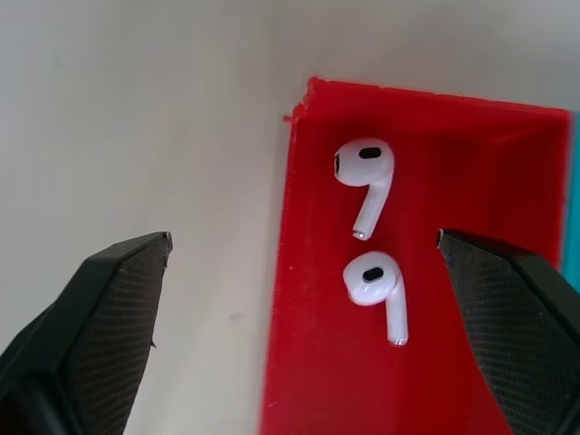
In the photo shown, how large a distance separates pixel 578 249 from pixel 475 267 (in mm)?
67

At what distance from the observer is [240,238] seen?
0.146 m

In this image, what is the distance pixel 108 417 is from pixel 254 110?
0.358 ft

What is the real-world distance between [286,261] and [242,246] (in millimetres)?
17

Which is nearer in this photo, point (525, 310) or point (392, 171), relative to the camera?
point (525, 310)

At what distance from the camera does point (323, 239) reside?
147 mm

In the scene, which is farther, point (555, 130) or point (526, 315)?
point (555, 130)

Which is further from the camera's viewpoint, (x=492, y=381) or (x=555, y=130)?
(x=555, y=130)

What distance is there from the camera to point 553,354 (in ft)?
0.206

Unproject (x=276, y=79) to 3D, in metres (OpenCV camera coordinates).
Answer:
(-0.005, -0.051, 0.144)

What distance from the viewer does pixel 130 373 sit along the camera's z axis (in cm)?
7.6

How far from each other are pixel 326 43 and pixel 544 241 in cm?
10.1

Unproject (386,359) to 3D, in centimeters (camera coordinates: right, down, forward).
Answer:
(3.6, 5.3, 14.8)

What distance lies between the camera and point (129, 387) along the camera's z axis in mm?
75

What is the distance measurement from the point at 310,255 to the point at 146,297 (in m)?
0.074

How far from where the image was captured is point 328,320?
148 millimetres

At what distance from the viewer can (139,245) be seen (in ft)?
0.276

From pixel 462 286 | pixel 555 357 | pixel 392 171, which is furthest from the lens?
pixel 392 171

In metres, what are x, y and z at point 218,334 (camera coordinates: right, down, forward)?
(-0.026, 0.043, 0.145)

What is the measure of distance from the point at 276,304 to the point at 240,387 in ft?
0.110

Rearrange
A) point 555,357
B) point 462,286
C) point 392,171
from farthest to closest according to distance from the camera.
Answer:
point 392,171, point 462,286, point 555,357

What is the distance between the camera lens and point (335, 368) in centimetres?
14.9

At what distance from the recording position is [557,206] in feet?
0.392
